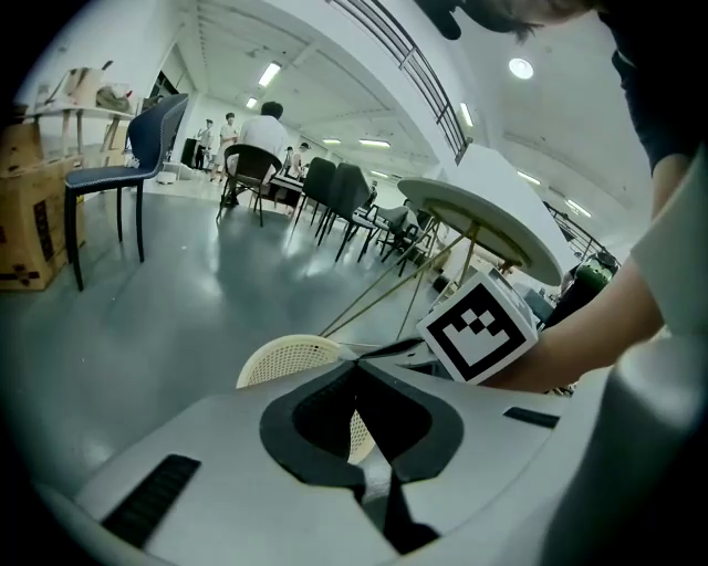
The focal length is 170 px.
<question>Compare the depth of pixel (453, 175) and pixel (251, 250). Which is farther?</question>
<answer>pixel (453, 175)</answer>
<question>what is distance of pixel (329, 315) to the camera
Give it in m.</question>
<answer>approx. 0.88 metres</answer>
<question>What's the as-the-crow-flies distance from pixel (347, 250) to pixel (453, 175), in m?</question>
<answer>approx. 4.17 metres</answer>
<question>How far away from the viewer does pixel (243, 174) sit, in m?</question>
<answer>approx. 1.13 metres</answer>
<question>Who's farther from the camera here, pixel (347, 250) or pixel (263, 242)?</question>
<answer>pixel (347, 250)</answer>
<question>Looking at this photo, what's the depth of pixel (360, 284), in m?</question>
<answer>approx. 1.37 metres</answer>
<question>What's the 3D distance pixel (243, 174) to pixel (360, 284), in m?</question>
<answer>approx. 1.38 metres</answer>
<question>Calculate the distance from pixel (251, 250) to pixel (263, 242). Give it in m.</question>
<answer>approx. 0.20 metres</answer>
